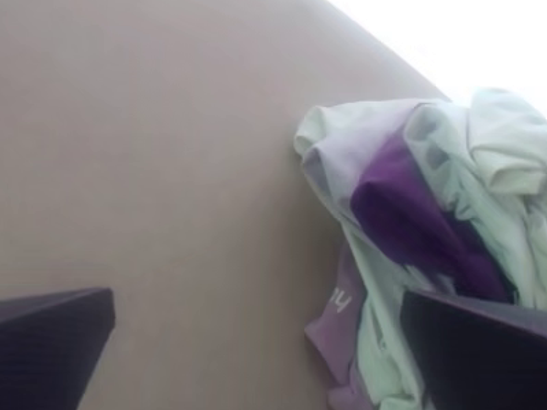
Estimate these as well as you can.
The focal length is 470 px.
<question>What's the front-to-back distance from the surface at column 0, row 161 to the surface at column 300, row 310, relative to the camera? Reply in plain English.</question>
<answer>0.075 m behind.</answer>
<question>What's the z-distance of the surface at column 40, row 180 from the camera? Reply in plain English.</question>
<answer>The camera is 0.303 m from the surface at column 40, row 180.</answer>
<question>The surface at column 502, row 151 — depth? Reply in plain English.</question>
<answer>Looks like 0.291 m.</answer>
<question>Estimate the camera's range to the surface at column 370, row 203. Reply in plain English.</question>
<answer>The depth is 0.307 m.</answer>
<question>Range to the surface at column 144, row 198? Reply in plain English.</question>
<answer>Somewhere near 0.337 m.</answer>
<question>Not the pixel distance, the real one: how far is the surface at column 502, row 151 from the surface at column 144, row 198? Reply in plain English.</question>
<answer>Estimated: 0.256 m.</answer>
<question>From the camera, how far is the surface at column 396, row 189? Reply in plain English.</question>
<answer>0.301 m.</answer>
